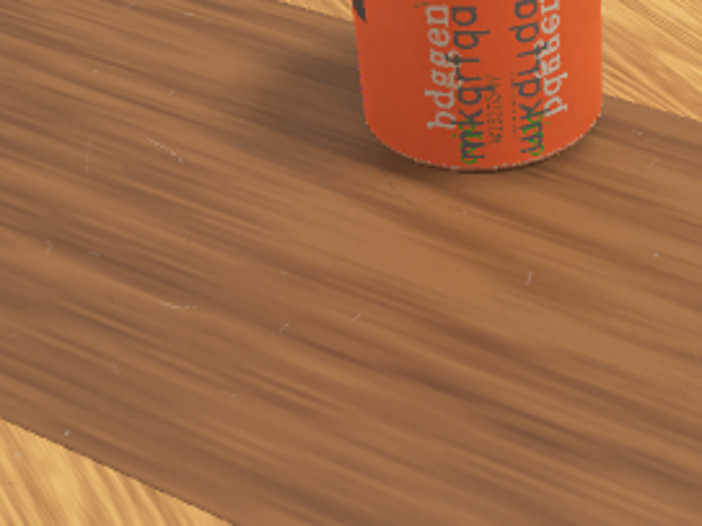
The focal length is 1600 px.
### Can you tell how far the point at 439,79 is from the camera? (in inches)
Looking through the camera, the point at 439,79 is about 17.9 inches away.

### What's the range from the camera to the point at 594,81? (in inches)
The depth of the point at 594,81 is 18.7 inches.

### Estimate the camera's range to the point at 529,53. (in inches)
The point at 529,53 has a depth from the camera of 17.6 inches.

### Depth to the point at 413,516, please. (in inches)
Relative to the camera, the point at 413,516 sits at a depth of 14.5 inches.

